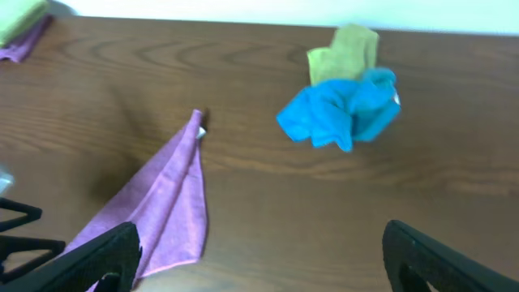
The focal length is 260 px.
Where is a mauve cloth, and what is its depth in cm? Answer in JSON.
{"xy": [17, 49], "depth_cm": 58.0}
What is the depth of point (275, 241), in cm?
41.9
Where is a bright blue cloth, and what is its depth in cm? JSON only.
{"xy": [341, 110], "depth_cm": 43.8}
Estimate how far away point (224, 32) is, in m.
0.595
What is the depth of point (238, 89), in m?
0.533
